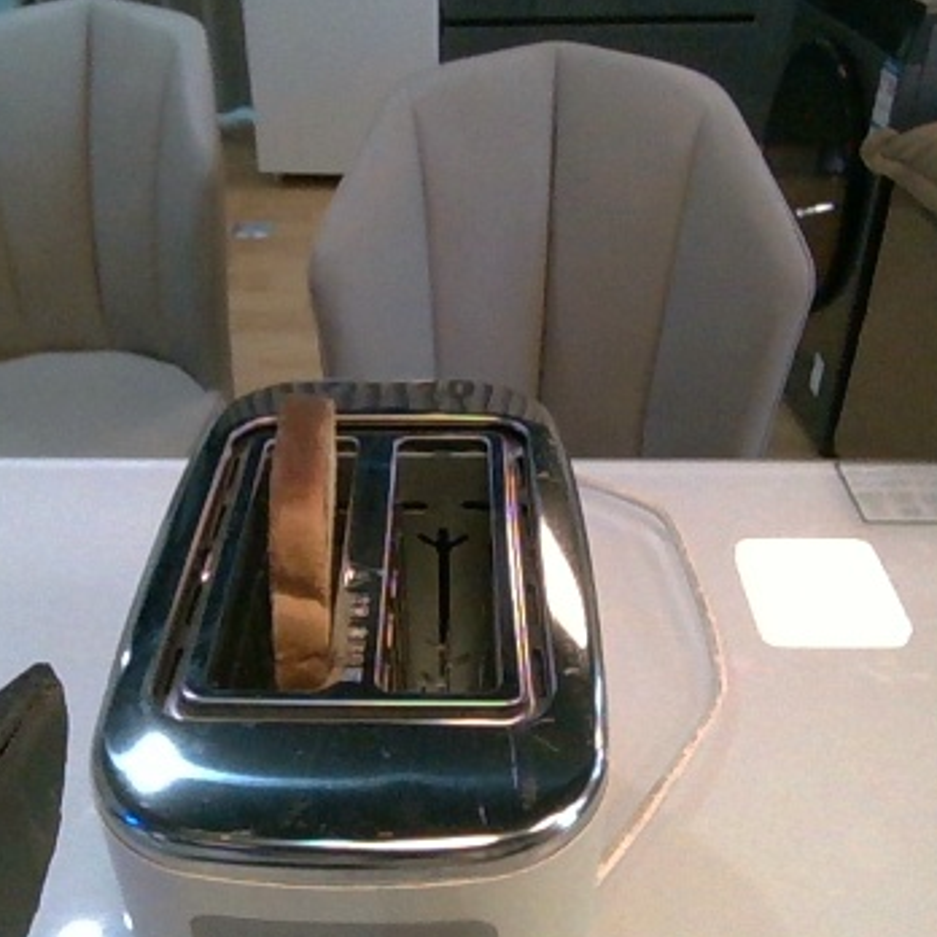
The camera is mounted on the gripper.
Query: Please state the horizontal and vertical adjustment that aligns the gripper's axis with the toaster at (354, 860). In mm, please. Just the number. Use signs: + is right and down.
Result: [-24, 151]
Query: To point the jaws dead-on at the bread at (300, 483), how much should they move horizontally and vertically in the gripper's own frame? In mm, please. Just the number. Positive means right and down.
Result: [-46, 105]
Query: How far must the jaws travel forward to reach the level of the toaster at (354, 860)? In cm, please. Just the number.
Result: 10.9
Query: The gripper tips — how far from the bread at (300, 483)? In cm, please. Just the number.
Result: 24.6
